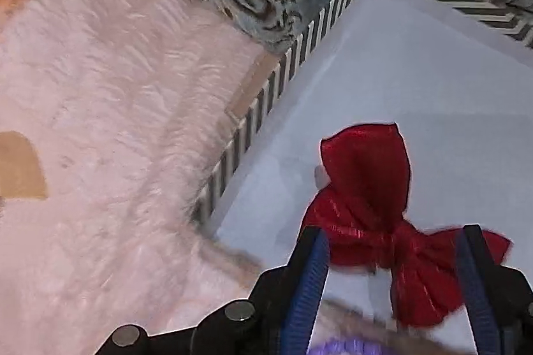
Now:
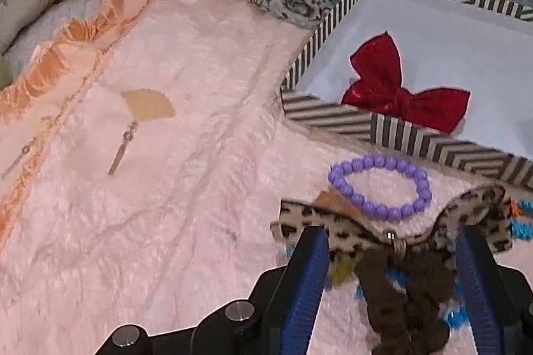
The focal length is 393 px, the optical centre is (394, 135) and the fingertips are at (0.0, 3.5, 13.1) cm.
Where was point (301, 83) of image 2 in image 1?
[232, 182]
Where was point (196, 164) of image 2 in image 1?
[75, 312]
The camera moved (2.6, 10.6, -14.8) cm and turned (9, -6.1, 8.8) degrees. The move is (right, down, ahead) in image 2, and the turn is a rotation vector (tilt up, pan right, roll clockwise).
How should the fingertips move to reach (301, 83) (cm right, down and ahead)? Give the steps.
In image 1: (232, 182)
Lens distortion: significant, but it mostly cancels in the depth
Corrected for the turn = (232, 182) rotated by (-9, 6.1, -8.8) degrees = (288, 265)
Disparity in y = 265 - 83 = 182 px
Pixels from centre = 265 - 135 = 130 px
Depth = (focal length · move down - pixels from centre · move ahead) / disparity = (393 · 10.6 - 130 · (-14.8)) / 182 = (4165.8 - (-1924)) / 182 = 6089.8 / 182 = 33.5 cm
Right of the camera ≈ -8.1 cm
Down from the camera ≈ -4.5 cm
From the fingertips = (right, down, depth) - fingertips = (-8.1, -4.5, 33.5) - (0.0, 3.5, 13.1) = (-8.1, -8.0, 20.4) cm
Is that point where the fingertips would close? no
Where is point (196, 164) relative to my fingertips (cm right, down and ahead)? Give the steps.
In image 1: (75, 312)
Lens distortion: too large to triangulate
Depth by eye ≈ 27.6 cm
Right of the camera ≈ -15.3 cm
Down from the camera ≈ 2.3 cm
From the fingertips = (right, down, depth) - fingertips = (-15.3, 2.3, 27.6) - (0.0, 3.5, 13.1) = (-15.3, -1.2, 14.5) cm
Is that point where the fingertips would close? no
